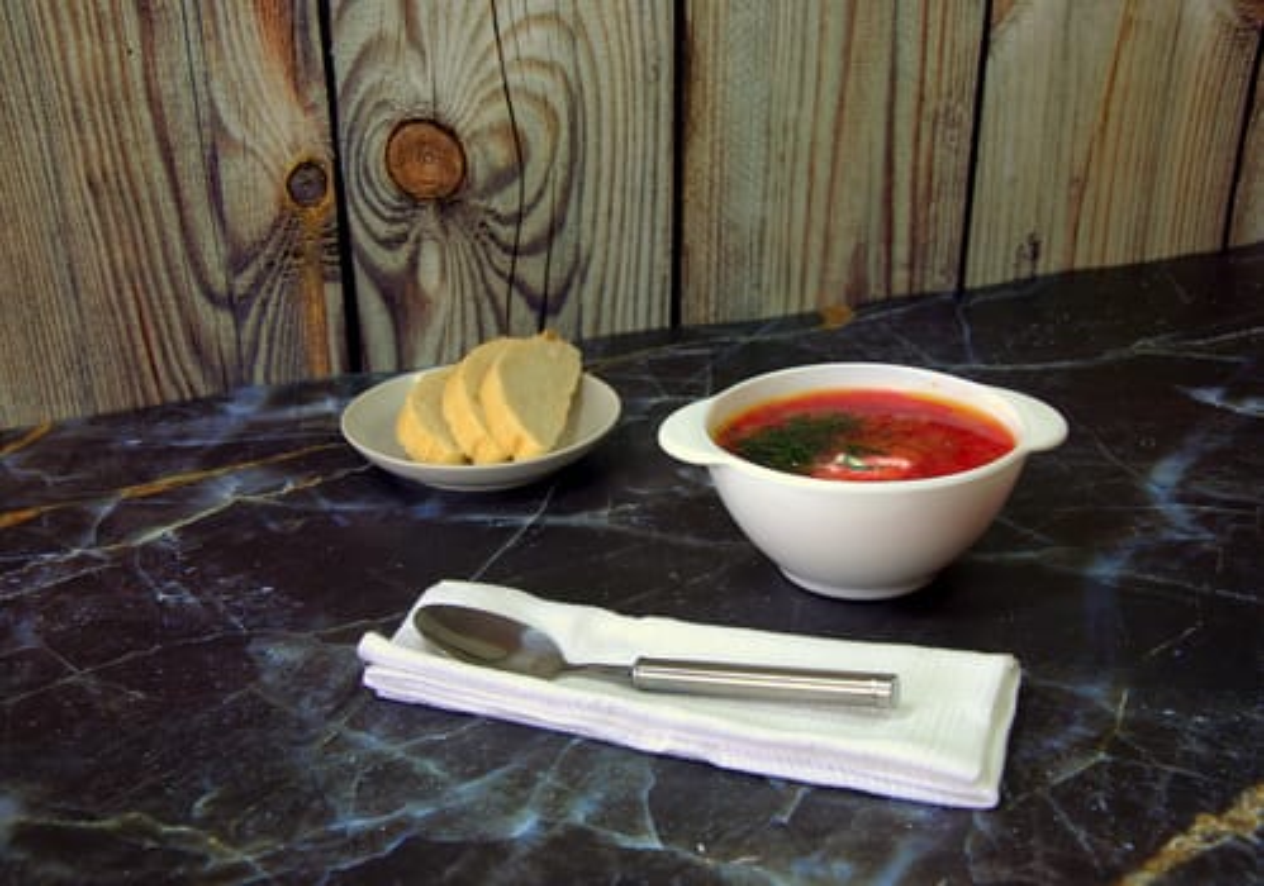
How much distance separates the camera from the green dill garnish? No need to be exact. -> 936 mm
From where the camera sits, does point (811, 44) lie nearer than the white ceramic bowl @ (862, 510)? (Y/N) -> N
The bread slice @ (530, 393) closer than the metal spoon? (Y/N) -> N
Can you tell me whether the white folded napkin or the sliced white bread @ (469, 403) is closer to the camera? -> the white folded napkin
